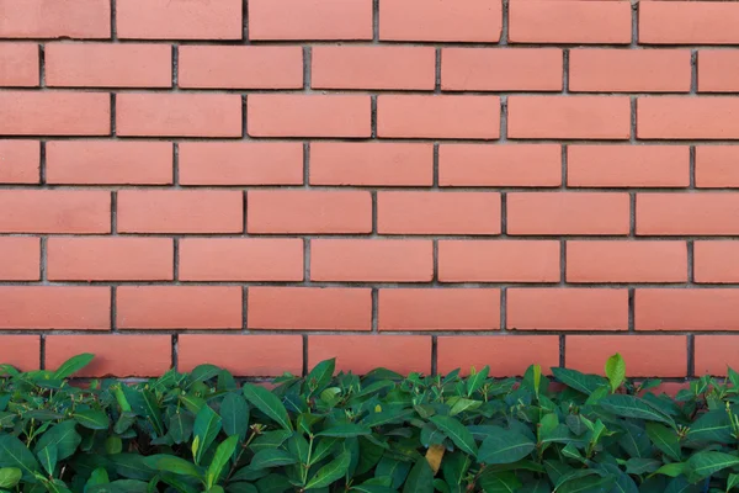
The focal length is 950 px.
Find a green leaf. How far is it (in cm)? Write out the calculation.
Pixel: (456, 433)
Endpoints: (435, 415), (477, 452)
Apparent span = √((477 - 435)² + (452 - 415)²) = 56 px
Physical span ≈ 8.1 cm
Distance = focal length · physical span / apparent span = 950 · 8.1 / 56 = 137.4 cm
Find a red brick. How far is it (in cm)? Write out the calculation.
Pixel: (109, 163)
Endpoints: (47, 162), (171, 163)
Apparent span = √((171 - 47)² + (163 - 162)²) = 124 px
Physical span ≈ 22.2 cm
Distance = focal length · physical span / apparent span = 950 · 22.2 / 124 = 170.1 cm
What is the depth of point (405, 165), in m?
1.712
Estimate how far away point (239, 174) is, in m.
1.706
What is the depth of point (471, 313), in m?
1.719
